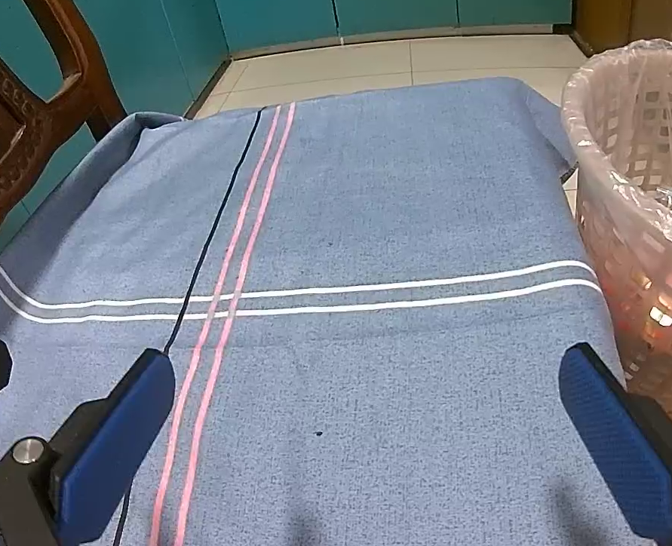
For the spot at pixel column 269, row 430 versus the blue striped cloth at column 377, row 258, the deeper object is the blue striped cloth at column 377, row 258.
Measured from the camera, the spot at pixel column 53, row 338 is 0.28 m away.
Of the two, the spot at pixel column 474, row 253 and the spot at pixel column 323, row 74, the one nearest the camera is the spot at pixel column 474, row 253.
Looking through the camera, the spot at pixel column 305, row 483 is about 0.19 m away.
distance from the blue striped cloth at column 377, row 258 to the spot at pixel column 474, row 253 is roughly 0.06 m
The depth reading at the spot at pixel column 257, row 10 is 1.42 m.
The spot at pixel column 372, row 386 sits 0.22 m from the camera.
